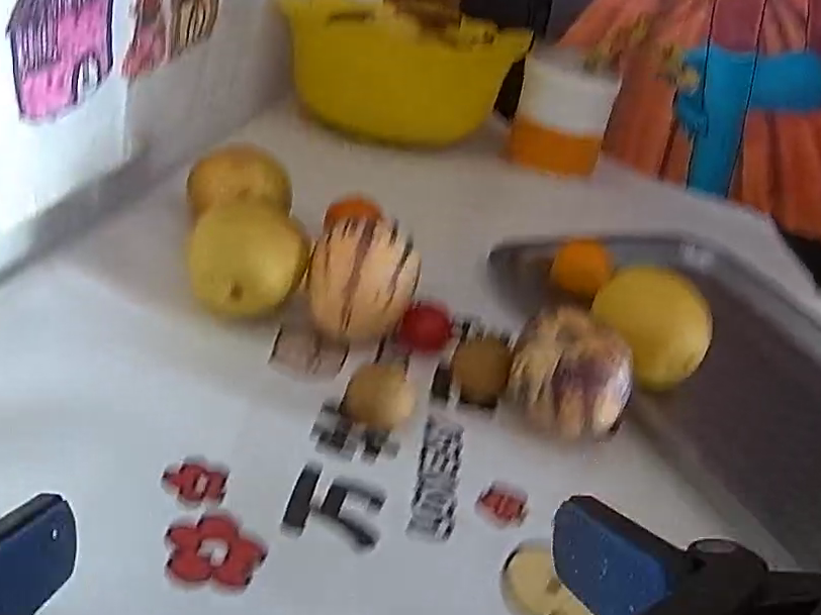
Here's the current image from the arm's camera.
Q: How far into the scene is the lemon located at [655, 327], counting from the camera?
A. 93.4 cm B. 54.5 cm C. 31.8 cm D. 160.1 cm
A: C. 31.8 cm
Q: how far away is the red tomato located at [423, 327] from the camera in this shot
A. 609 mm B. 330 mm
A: B. 330 mm
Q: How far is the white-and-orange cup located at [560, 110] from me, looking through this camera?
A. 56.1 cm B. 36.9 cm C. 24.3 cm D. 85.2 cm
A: A. 56.1 cm
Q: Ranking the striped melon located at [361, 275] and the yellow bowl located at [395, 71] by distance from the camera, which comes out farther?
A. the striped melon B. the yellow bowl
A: B. the yellow bowl
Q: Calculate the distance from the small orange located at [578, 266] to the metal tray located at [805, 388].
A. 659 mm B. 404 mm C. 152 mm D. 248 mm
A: C. 152 mm
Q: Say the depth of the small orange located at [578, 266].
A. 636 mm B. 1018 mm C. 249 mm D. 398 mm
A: D. 398 mm
